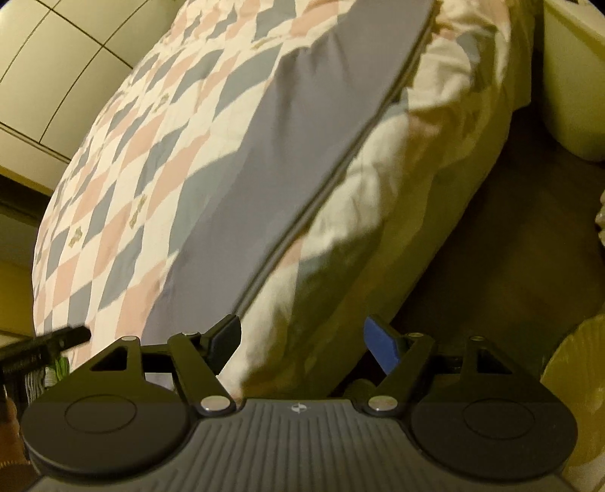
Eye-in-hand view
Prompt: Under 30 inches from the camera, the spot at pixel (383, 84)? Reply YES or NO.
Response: YES

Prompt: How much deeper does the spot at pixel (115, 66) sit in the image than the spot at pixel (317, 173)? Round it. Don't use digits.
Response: Forty-four inches

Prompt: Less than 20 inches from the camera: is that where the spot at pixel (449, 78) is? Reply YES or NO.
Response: YES

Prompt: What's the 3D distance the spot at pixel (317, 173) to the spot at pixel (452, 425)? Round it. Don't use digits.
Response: Thirteen inches

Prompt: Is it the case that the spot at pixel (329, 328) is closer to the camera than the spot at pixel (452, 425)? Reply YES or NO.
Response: NO

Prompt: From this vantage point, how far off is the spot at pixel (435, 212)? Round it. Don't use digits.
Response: Nineteen inches

